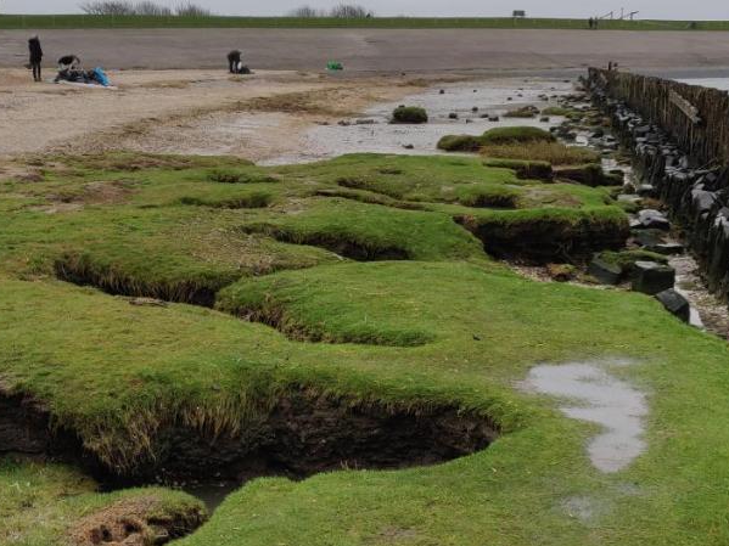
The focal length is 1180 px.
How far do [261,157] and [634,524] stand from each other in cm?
1891

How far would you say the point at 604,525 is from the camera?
20.2ft

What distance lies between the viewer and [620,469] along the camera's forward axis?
6.84 metres

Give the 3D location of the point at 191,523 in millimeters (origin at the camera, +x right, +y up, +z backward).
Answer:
(-947, -1375, -6420)

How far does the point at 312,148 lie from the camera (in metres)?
27.2

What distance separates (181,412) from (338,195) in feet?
28.9

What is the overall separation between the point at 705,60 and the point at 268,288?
75.3 meters

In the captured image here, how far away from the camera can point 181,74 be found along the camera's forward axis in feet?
189

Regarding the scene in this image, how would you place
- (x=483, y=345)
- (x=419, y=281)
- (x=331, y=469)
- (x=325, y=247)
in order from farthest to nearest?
(x=325, y=247), (x=419, y=281), (x=483, y=345), (x=331, y=469)

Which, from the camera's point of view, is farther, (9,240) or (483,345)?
(9,240)

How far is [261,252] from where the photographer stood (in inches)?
476

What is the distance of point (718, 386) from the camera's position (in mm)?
8510

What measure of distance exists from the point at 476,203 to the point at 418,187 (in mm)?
1145

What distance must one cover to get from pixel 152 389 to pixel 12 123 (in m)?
22.9

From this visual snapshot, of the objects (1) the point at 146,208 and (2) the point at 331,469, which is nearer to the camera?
(2) the point at 331,469

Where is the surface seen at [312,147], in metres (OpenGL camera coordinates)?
(-1.23, 2.92, -27.49)

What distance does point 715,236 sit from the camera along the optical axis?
15.7 metres

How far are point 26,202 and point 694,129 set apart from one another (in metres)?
14.8

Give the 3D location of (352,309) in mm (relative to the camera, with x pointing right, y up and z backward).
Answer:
(-107, -303, -9868)

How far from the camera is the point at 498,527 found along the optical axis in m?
6.07

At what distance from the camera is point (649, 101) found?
34.0 m

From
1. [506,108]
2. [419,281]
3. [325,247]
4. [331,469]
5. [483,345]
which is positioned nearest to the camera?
[331,469]

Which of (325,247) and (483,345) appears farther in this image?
(325,247)
